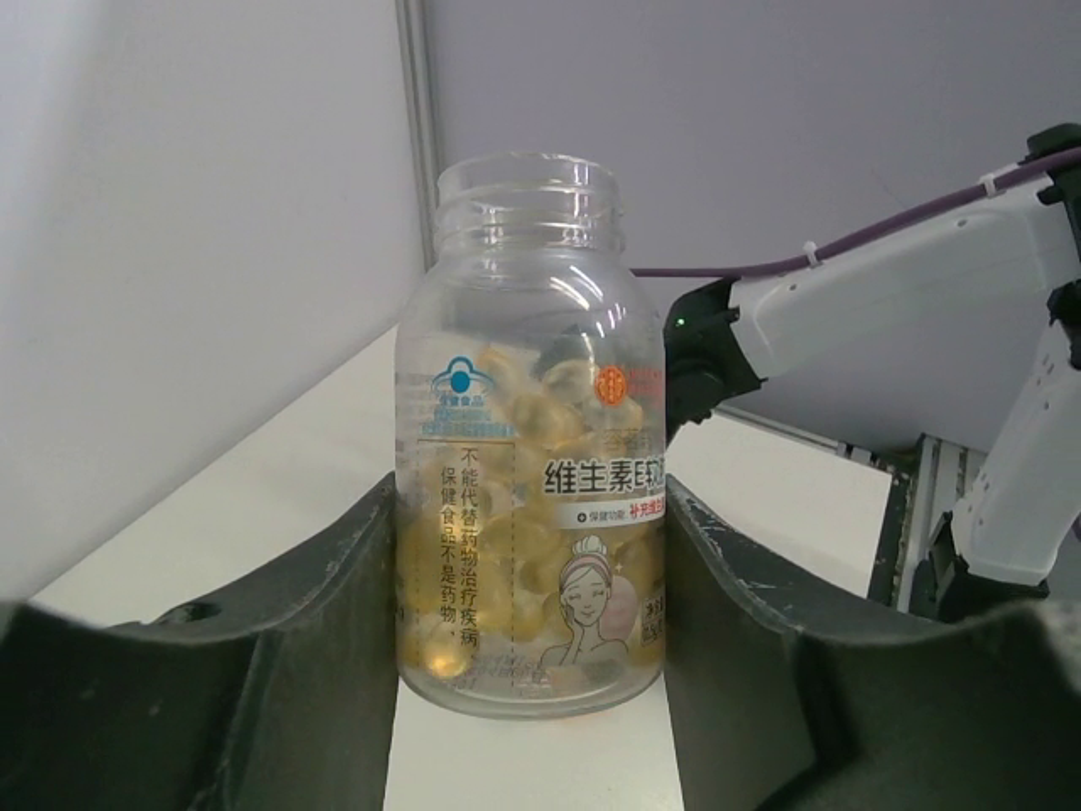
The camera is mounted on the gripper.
**Can you estimate how long the vial at pixel (531, 347) is?**
10 cm.

**Any idea how wide the vial at pixel (531, 347) is?**
5 cm.

